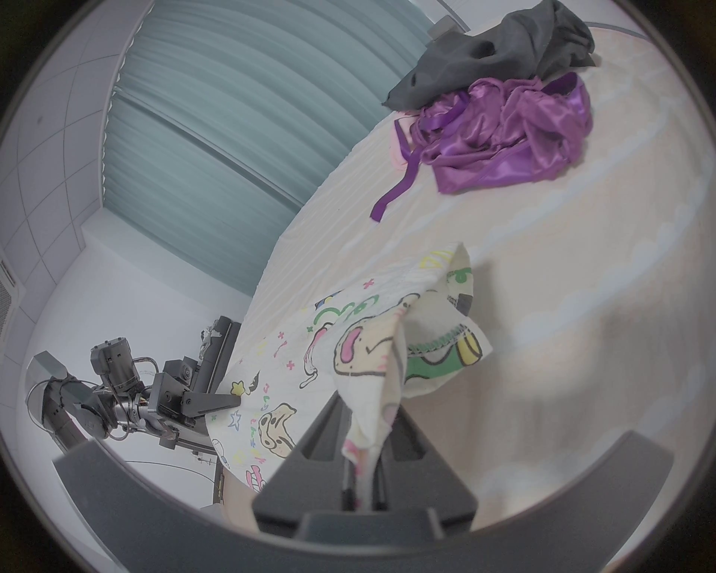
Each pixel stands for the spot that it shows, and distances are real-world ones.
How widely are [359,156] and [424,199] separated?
2.161 feet

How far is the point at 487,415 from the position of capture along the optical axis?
0.275 feet

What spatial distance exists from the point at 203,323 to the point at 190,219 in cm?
135.7

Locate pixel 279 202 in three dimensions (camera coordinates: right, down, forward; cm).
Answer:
(-67.6, -72.5, 151.7)

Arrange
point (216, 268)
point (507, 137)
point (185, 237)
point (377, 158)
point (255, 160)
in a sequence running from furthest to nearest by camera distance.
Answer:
point (216, 268) > point (185, 237) > point (255, 160) > point (377, 158) > point (507, 137)

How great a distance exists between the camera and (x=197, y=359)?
1.906 meters

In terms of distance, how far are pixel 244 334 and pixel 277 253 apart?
52.1 centimetres

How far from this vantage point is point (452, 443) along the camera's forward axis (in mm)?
89

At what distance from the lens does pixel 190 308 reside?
6.554ft

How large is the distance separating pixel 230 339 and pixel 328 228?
230.2 centimetres

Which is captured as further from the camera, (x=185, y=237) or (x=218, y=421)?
(x=185, y=237)

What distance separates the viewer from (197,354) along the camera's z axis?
193.0cm

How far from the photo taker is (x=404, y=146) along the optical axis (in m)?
0.283

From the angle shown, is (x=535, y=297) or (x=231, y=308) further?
(x=231, y=308)

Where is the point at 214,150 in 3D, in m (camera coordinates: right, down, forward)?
(-1.146, -1.096, 1.125)

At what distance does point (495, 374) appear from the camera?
0.092m

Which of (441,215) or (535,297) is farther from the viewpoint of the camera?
(441,215)

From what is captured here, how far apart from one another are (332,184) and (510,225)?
0.828 m

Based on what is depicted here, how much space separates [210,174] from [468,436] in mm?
2061

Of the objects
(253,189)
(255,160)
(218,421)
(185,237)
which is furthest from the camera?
(185,237)

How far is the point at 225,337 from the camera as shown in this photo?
2.032m

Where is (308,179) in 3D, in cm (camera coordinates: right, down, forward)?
(-39.1, -85.2, 138.6)

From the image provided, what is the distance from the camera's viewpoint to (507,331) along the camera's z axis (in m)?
0.099
